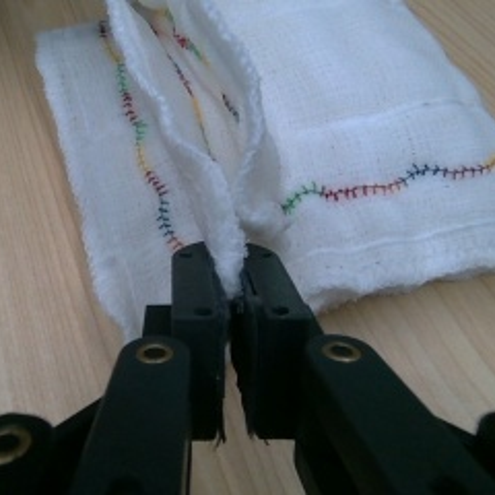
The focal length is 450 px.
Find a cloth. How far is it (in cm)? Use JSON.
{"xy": [256, 159], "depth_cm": 10.0}
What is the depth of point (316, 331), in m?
0.073
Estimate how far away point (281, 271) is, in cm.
8.7
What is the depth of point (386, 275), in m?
0.121
